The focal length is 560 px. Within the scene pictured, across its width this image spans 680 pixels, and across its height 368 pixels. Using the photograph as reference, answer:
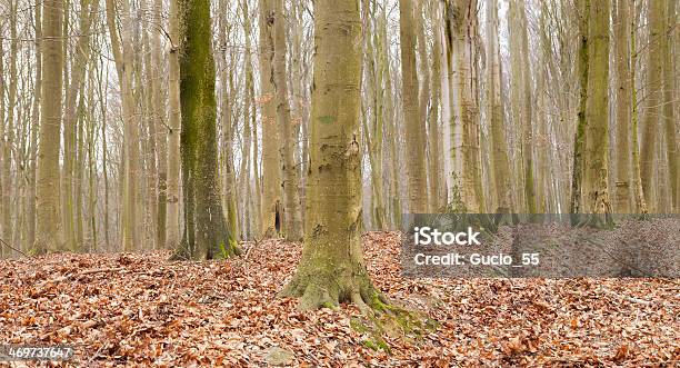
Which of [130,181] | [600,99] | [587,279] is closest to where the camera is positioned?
[587,279]

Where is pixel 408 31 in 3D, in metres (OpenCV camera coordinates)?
(1.59, -3.53, 12.96)

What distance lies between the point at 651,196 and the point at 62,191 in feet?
73.5

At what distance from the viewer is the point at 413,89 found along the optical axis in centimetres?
1298

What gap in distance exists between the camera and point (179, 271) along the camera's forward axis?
7.52m

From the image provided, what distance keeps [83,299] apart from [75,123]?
16261 millimetres

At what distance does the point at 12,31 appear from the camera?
1850 cm

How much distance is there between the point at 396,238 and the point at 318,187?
8.54m

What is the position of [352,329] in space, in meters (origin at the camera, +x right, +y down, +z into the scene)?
(0.13, 1.44, 5.52)

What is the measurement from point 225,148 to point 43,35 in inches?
304

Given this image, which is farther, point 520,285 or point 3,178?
point 3,178

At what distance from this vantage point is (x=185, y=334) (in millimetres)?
4926

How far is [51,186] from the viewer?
11.3 meters

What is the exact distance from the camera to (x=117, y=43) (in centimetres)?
1683

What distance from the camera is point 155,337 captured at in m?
4.84

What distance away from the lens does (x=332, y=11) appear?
6000 mm

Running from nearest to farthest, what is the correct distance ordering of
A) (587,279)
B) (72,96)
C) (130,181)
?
(587,279) < (130,181) < (72,96)

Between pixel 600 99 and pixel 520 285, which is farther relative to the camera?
pixel 600 99

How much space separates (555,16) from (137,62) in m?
16.3

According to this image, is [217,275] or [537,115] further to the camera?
[537,115]

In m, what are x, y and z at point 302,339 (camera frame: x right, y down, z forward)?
(-0.34, 1.42, 5.09)

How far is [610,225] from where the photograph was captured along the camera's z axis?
1067cm

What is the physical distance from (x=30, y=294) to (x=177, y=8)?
4.80m
